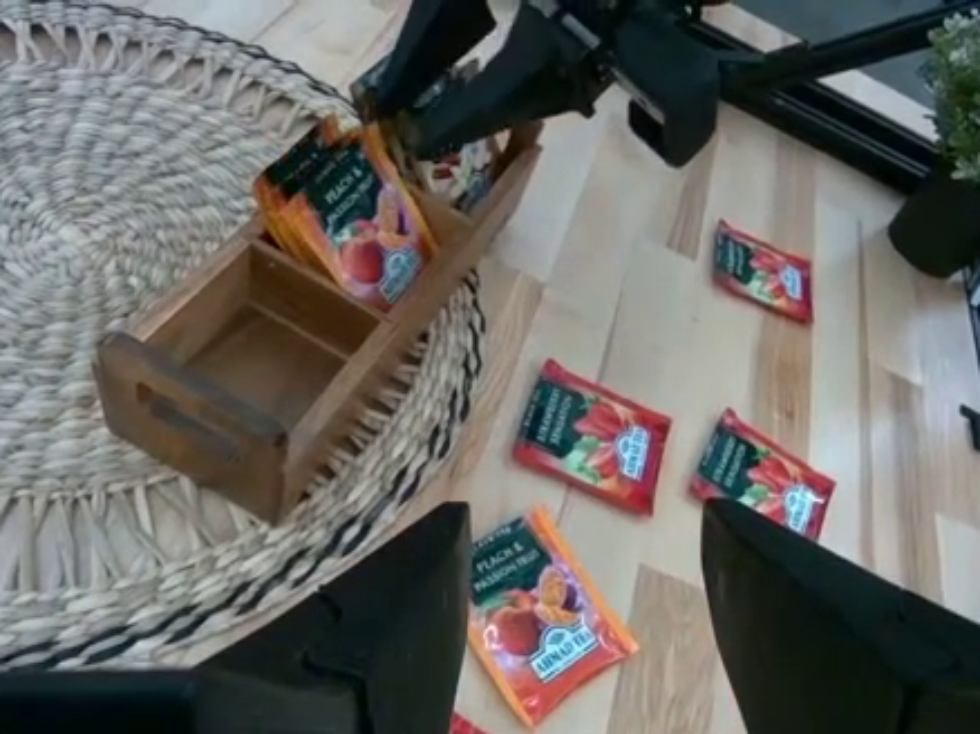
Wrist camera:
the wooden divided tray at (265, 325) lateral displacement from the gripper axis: 0.127 m left
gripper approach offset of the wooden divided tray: 0.221 m
